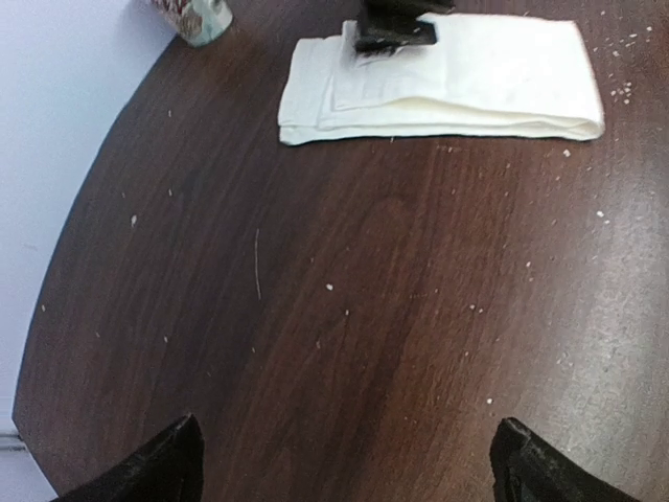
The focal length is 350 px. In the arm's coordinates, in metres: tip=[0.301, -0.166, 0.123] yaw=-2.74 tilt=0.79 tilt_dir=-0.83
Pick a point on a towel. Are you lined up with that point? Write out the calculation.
Towel: at (500, 75)
Going straight down, the gripper lands at: (408, 406)
Error right in the picture ~ 0.090 m
Error up in the picture ~ 0.231 m
Picture right, in the arm's axes = (cos(yaw), sin(yaw)) = (cos(-2.74), sin(-2.74)) = (-0.920, -0.391)
Picture up, in the arm's axes = (-sin(yaw), cos(yaw)) = (0.391, -0.920)
Move = error right * picture right + error up * picture up = 0.090 * (-0.920, -0.391) + 0.231 * (0.391, -0.920) = (0.008, -0.248) m
New position = tip + move = (0.301, -0.166) + (0.008, -0.248) = (0.309, -0.414) m
Distance to move = sqrt(0.008**2 + (-0.248)**2) = 0.248 m
Lined up (within 0.02 m)? 0.248 >= 0.02, so no
